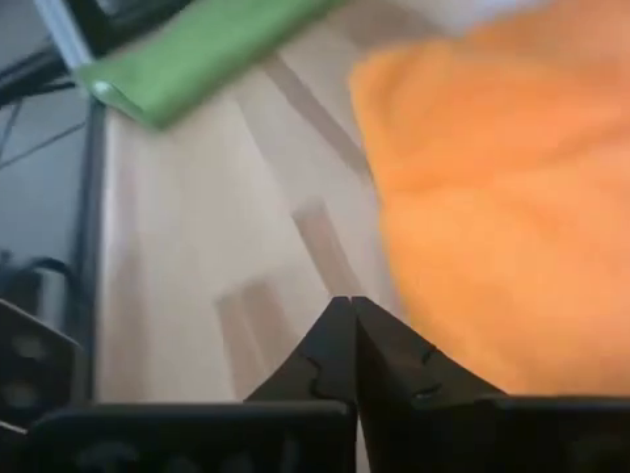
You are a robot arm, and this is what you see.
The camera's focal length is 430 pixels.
Estimate the camera's range to the spot at (183, 294). Measure in cm. Number only.
Answer:
18.0
Give the depth of the spot at (373, 49) relative to the camera. Measure in cm. Number only.
Answer:
26.7
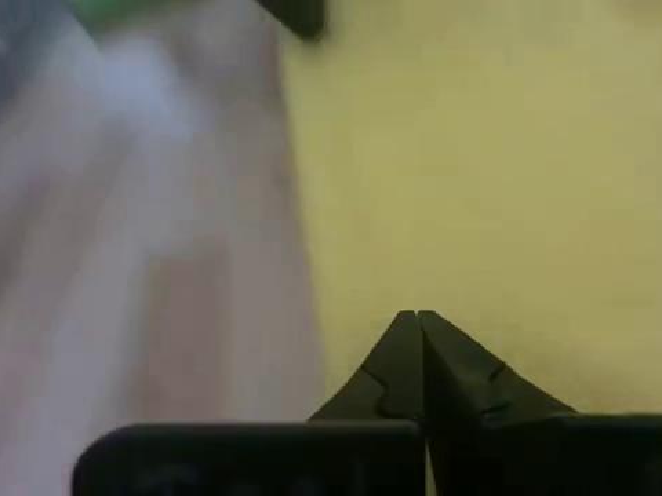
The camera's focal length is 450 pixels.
Estimate the camera's range to the spot at (284, 132). Measure in cm. Number only.
Answer:
20.2
Give the depth of the spot at (568, 141) relative to the camera. Measure in cm. Number only.
Answer:
15.2
